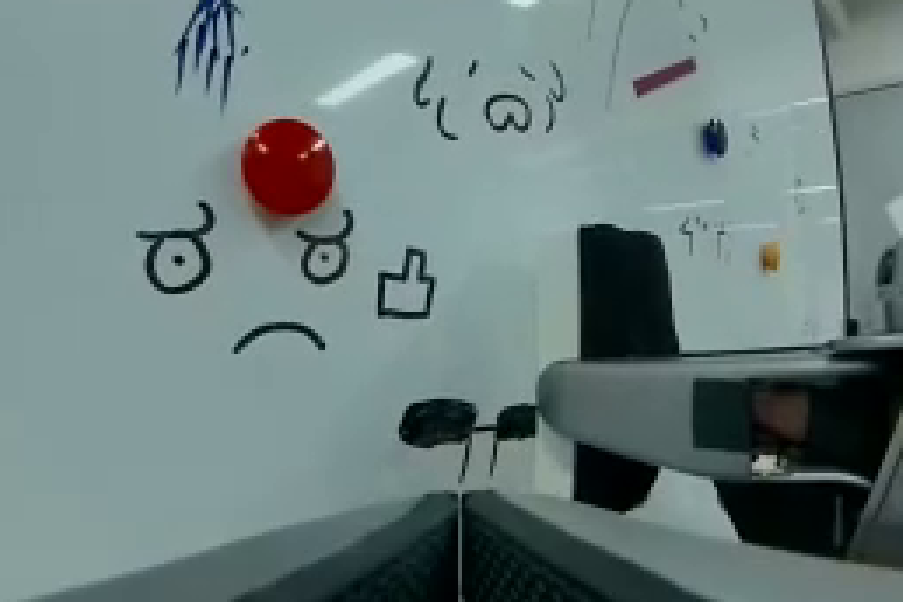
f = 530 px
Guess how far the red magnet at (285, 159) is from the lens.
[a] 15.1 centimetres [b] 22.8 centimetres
[a]

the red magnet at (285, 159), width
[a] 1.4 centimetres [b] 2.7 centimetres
[b]

